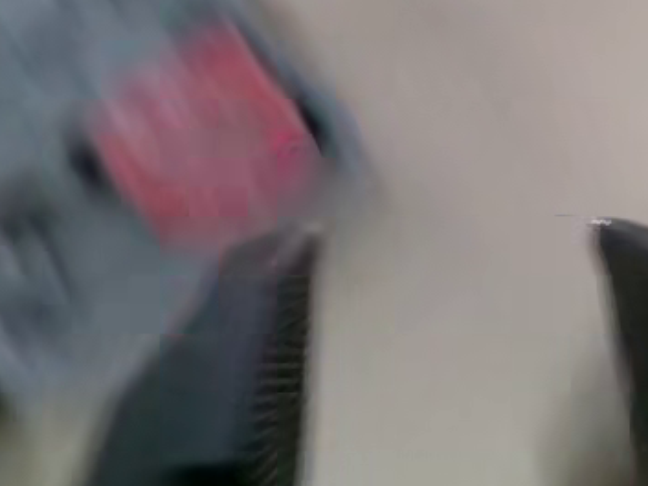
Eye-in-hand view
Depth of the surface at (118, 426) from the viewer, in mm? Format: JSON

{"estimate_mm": 66}

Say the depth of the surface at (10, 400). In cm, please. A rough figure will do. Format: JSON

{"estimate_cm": 20}

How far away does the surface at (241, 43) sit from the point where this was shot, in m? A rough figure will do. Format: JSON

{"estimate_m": 0.24}

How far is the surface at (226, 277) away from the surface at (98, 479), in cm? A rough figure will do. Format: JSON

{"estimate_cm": 2}

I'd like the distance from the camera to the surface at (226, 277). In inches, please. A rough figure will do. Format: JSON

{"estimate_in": 3}

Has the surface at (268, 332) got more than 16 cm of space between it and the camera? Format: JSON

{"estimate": false}

